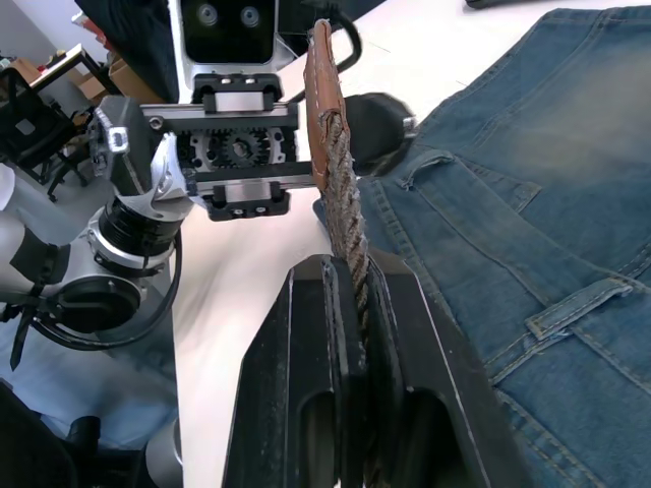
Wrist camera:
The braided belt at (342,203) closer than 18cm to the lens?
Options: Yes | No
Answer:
Yes
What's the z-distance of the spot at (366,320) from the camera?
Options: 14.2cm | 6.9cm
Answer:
6.9cm
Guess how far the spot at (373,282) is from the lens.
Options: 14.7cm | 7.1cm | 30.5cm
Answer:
7.1cm
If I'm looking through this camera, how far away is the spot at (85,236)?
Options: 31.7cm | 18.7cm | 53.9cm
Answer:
31.7cm
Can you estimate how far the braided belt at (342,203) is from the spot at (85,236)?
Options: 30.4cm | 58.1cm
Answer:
30.4cm
